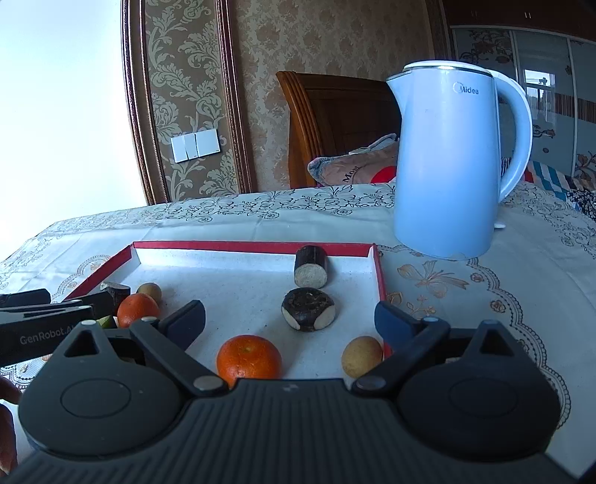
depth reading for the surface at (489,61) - 212.5 cm
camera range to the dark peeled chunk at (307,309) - 21.4 cm
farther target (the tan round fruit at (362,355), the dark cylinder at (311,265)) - the dark cylinder
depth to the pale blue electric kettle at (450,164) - 26.4 cm
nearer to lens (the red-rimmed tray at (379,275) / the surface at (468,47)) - the red-rimmed tray at (379,275)
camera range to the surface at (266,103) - 108.8 cm
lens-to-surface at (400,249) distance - 32.4 cm
